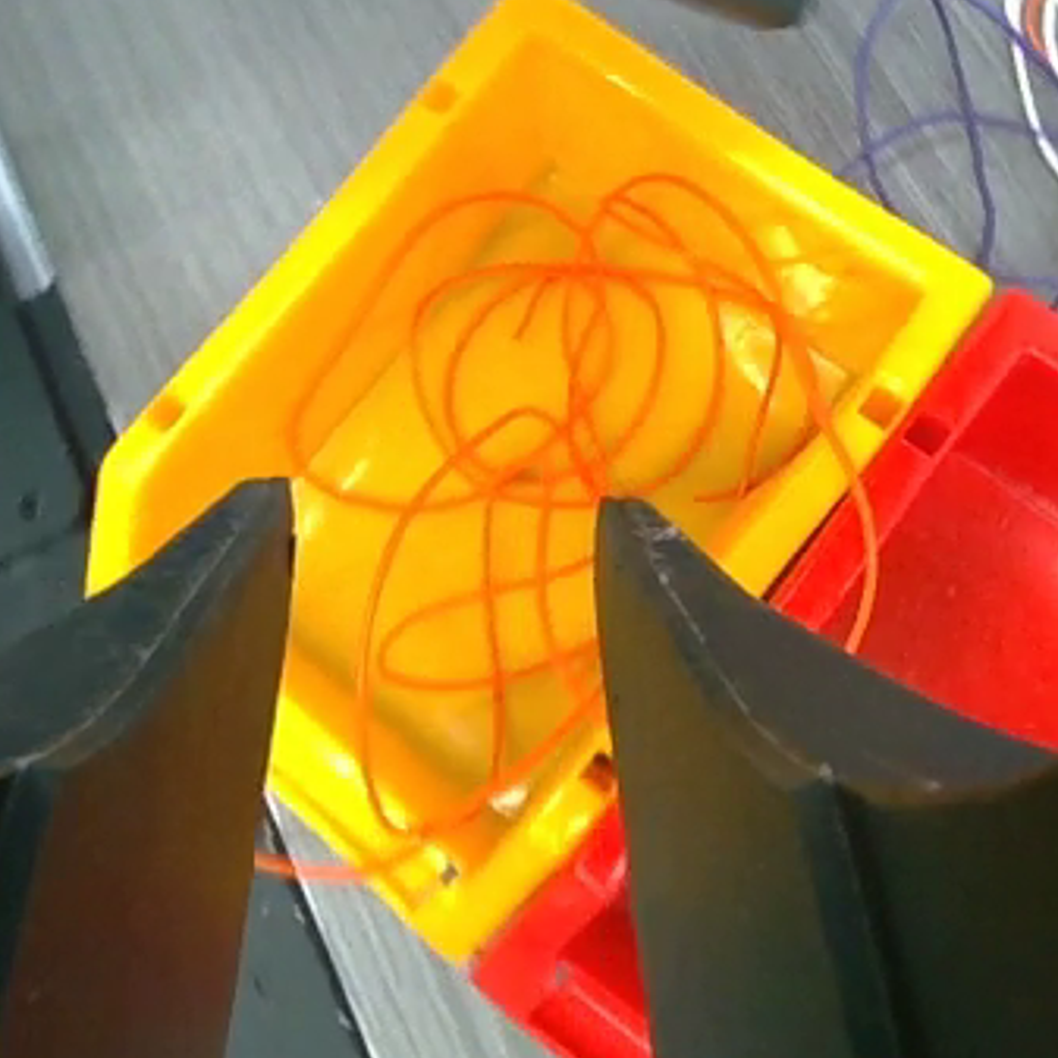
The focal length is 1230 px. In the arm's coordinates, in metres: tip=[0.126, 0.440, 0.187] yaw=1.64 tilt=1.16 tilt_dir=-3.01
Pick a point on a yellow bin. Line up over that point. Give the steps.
Yellow bin: pixel (550, 102)
Going straight down, the gripper lands at: (530, 628)
Offset right in the picture ≈ 0.009 m
Offset up in the picture ≈ 0.115 m
Picture right, in the arm's axes = (cos(yaw), sin(yaw)) = (cos(1.64), sin(1.64)) = (-0.069, 0.998)
Picture up, in the arm's axes = (-sin(yaw), cos(yaw)) = (-0.998, -0.069)
Move = offset right × picture right + offset up × picture up = 0.009 × (-0.069, 0.998) + 0.115 × (-0.998, -0.069) = (-0.115, 0.001) m
Target = tip + move = (0.126, 0.440) + (-0.115, 0.001) = (0.011, 0.441) m
Distance to move = √((-0.115)² + 0.001²) = 0.115 m
Lined up to begin with (within 0.02 m)? 0.115 ≥ 0.02, so no
